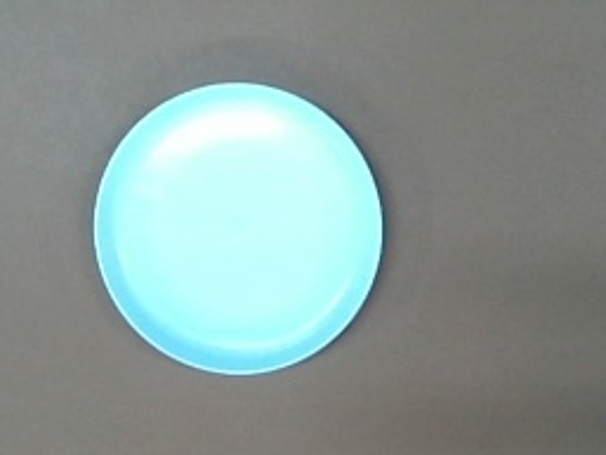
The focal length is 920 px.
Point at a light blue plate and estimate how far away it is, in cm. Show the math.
Location: (241, 232)
Endpoints: (238, 83), (238, 373)
Size in the image = 373 − 83 = 290 px
True size ≈ 18.6 cm
Distance from the camera = focal length × true size / size in the image = 920 × 18.6 / 290 = 59.0 cm
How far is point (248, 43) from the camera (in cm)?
58.0
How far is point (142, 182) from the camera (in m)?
0.595
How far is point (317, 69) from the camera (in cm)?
57.9
